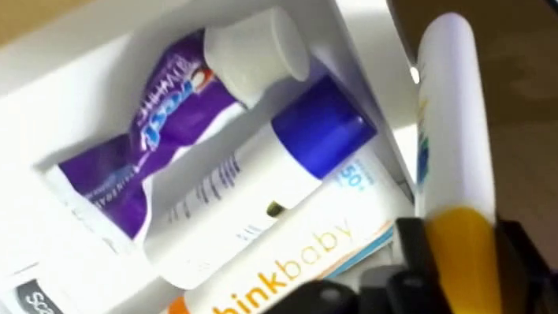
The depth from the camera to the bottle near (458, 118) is 19 centimeters.
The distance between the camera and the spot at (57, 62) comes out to 19 centimeters.
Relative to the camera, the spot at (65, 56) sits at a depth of 19 centimeters.
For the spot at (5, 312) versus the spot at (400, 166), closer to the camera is the spot at (400, 166).
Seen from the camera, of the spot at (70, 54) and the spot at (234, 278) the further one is the spot at (234, 278).
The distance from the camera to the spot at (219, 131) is 29 centimeters.
